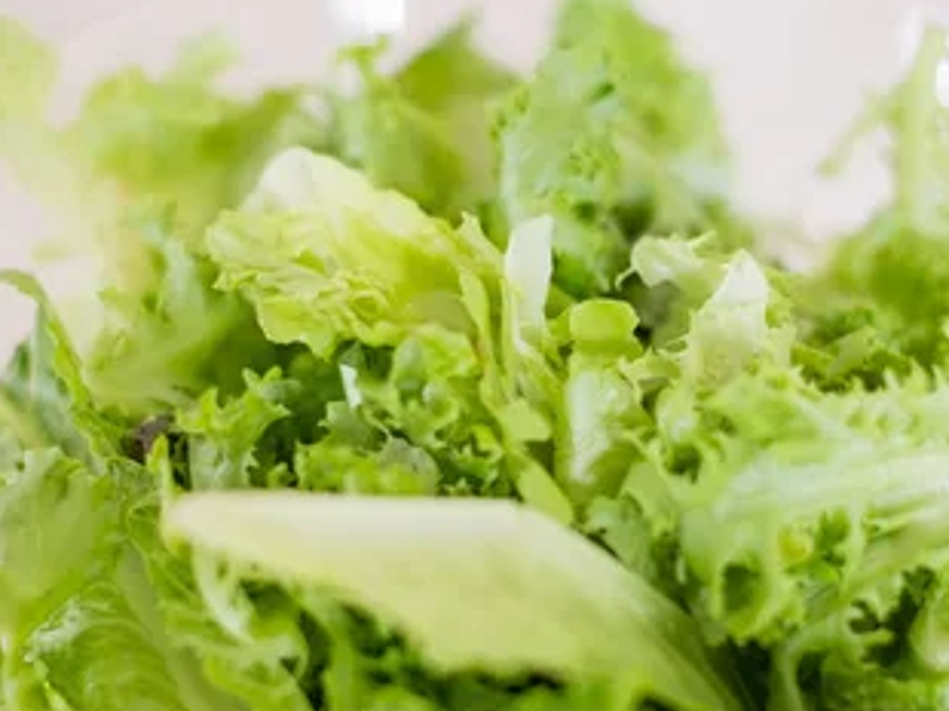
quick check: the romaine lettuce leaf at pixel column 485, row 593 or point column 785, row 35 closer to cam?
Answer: The romaine lettuce leaf at pixel column 485, row 593.
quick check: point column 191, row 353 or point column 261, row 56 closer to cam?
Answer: Point column 191, row 353.
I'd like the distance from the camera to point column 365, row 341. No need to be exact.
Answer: 16 inches.
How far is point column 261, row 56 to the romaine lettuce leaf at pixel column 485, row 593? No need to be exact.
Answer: 7 inches.
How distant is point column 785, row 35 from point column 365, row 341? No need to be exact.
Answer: 6 inches.
